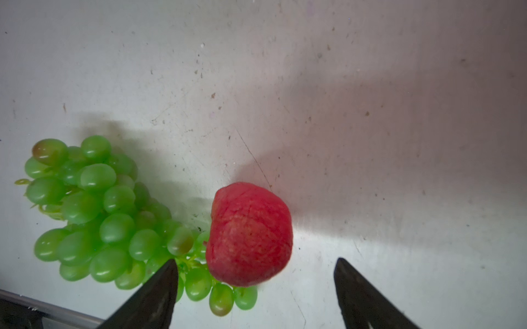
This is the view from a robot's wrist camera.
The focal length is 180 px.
Question: As pictured, are the gripper fingers to the right or the left of the glossy green grapes at <99, 217>?
Answer: right

Question: Quick check: if the gripper pushes 0.017 m straight ahead, do the fingertips stop short of the glossy green grapes at <99, 217>? (Y/N)
Answer: Y

Question: Toward which side of the frame must the glossy green grapes at <99, 217> be moved to get to the small red strawberry-like fruit at <249, 233>? Say left or right.
Answer: right

Question: Should the gripper move down or up in the image to stay away from the small red strawberry-like fruit at <249, 233>?
Answer: down

